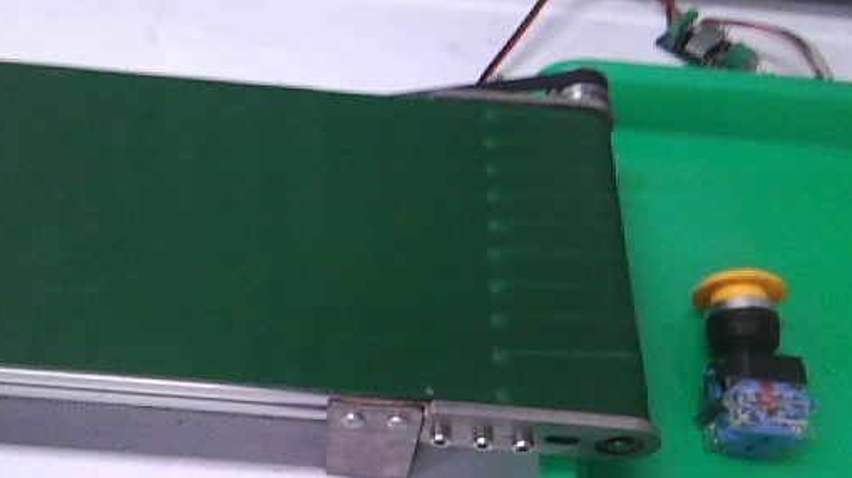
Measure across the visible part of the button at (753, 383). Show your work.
Real span ~ 7.4 cm
Edge pixels: (749, 269), (757, 456)
Apparent span = sqrt((757 - 749)**2 + (456 - 269)**2) = 187 px
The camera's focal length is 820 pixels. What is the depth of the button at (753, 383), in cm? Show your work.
Distance = focal length * real span / apparent span = 820 * 7.4 / 187 = 32.4 cm
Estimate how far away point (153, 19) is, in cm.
43.5
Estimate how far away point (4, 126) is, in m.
0.320
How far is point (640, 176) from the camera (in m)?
0.399
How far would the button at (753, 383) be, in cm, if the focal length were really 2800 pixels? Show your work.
Distance = focal length * real span / apparent span = 2800 * 7.4 / 187 = 110.8 cm
